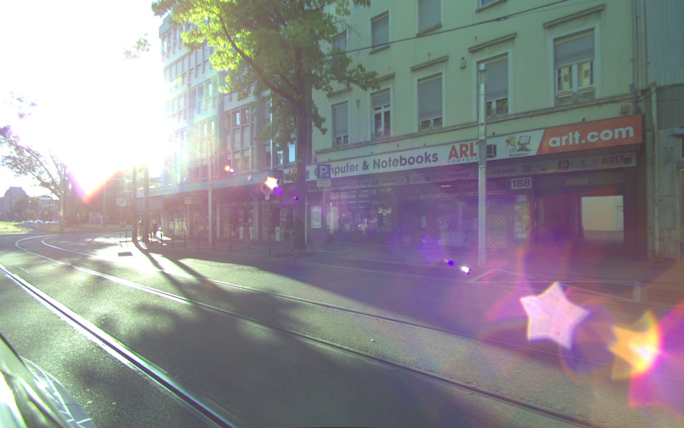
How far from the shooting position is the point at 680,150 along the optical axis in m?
10.0

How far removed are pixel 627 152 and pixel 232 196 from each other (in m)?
22.3

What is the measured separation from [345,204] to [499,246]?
7.66 meters

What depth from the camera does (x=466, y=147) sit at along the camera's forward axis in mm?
12168

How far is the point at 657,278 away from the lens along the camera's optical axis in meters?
7.62

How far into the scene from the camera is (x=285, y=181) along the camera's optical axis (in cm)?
1898

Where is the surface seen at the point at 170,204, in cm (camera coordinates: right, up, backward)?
(-1490, 75, -3185)

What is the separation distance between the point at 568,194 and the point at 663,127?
8787 millimetres

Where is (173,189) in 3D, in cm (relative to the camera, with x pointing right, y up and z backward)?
(-1207, 168, -2627)

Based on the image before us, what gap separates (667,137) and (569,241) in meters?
6.32

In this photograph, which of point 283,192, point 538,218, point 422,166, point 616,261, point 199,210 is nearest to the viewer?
point 616,261

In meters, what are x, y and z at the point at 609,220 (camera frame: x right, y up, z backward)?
(23.01, -0.62, -30.04)

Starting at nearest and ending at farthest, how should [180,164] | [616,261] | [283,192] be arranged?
1. [616,261]
2. [283,192]
3. [180,164]

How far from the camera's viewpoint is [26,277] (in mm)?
8569

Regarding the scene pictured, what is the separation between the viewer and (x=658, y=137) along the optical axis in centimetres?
1026

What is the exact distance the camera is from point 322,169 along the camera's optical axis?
14.6 metres

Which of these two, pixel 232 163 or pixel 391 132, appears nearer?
pixel 391 132

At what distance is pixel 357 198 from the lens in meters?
17.7

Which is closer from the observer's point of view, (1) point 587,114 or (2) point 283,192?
(1) point 587,114

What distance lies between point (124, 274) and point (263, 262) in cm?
376

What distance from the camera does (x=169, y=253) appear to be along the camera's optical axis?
14.3 meters

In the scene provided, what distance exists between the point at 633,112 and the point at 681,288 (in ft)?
15.6

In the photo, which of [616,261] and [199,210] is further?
[199,210]
